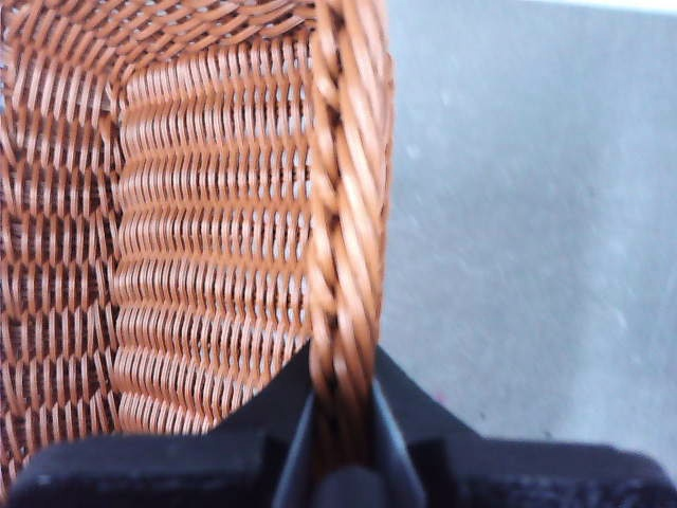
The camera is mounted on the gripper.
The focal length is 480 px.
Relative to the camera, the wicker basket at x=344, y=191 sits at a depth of 9 centimetres.
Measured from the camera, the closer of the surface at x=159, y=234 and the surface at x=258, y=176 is the surface at x=258, y=176.
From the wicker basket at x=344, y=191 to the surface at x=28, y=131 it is 18 centimetres.
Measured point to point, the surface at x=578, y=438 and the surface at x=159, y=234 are 36 centimetres apart.
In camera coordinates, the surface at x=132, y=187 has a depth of 22 centimetres.
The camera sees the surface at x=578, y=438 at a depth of 39 centimetres.
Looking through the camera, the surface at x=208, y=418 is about 19 centimetres away.
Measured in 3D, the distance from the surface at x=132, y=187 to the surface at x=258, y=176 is 8 centimetres.
